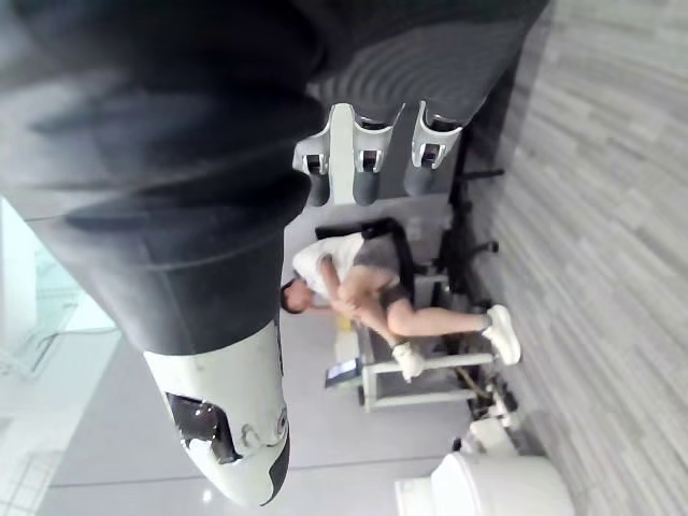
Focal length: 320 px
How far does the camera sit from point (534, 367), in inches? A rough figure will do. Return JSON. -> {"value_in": 52}
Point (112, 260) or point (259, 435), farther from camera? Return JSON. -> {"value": "point (259, 435)"}
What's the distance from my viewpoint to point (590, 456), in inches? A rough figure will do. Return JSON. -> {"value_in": 41}
